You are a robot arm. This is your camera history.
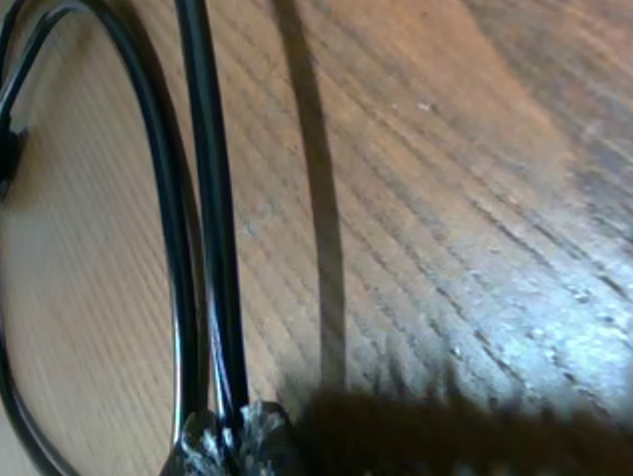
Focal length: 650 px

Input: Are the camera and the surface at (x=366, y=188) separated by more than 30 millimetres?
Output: yes
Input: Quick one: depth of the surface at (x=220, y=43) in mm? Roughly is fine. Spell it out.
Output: ninety-nine millimetres
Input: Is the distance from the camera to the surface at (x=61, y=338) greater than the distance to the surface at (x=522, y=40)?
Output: yes
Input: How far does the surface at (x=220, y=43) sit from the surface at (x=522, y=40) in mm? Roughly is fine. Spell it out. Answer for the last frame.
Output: fifty-one millimetres
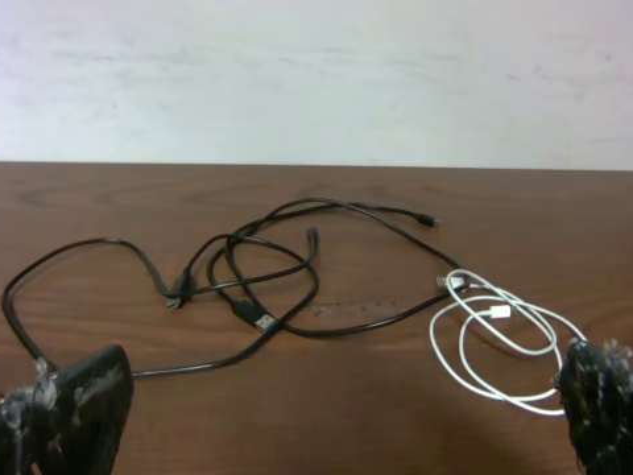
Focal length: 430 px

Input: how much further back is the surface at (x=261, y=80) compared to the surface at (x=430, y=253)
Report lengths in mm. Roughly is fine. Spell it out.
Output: one hundred thirty millimetres
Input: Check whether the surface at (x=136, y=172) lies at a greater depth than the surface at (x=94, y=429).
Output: yes
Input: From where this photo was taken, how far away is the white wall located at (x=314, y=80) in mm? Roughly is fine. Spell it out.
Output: five hundred fifty-three millimetres
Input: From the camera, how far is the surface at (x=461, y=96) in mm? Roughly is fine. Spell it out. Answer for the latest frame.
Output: five hundred sixty millimetres
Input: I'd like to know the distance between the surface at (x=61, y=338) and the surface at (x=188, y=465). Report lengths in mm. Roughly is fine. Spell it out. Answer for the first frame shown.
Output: one hundred one millimetres
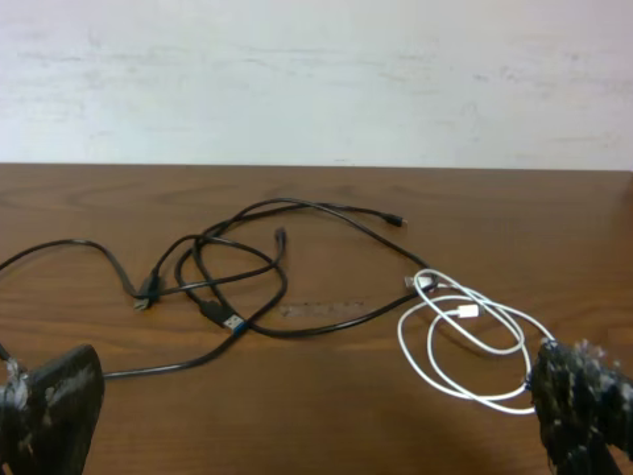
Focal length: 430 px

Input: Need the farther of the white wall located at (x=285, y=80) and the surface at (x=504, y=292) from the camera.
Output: the white wall located at (x=285, y=80)
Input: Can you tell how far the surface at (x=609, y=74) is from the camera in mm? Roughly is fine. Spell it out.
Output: five hundred seventy-two millimetres
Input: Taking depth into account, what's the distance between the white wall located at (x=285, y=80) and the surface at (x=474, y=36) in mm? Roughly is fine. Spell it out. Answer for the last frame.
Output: two hundred forty-three millimetres
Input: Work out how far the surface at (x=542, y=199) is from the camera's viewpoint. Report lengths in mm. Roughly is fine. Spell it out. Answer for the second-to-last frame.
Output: five hundred twenty-three millimetres
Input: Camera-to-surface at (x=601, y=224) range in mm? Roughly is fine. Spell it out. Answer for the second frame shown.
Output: four hundred seventy-two millimetres
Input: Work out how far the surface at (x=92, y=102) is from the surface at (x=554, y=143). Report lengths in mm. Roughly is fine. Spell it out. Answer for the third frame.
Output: six hundred forty-one millimetres
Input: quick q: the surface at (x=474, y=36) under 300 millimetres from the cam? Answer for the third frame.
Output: no
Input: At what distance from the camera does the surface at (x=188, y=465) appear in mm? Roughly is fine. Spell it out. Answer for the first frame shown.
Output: seventy-four millimetres
